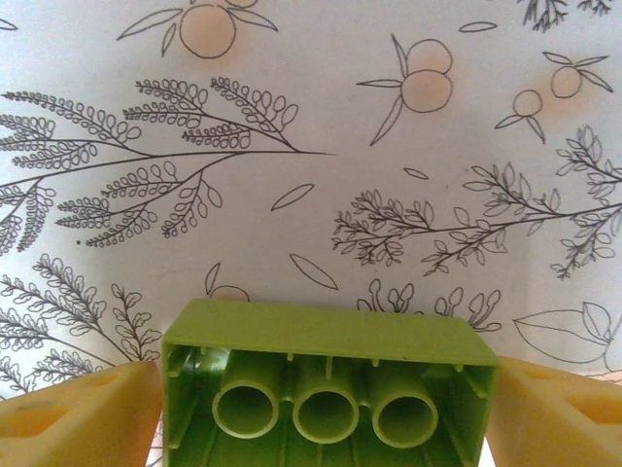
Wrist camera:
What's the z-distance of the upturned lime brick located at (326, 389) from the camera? approximately 0.073 m
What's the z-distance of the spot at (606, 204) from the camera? approximately 0.088 m
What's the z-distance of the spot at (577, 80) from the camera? approximately 0.082 m
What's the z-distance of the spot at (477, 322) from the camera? approximately 0.094 m
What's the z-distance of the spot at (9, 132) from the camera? approximately 0.082 m
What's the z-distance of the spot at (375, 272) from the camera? approximately 0.091 m
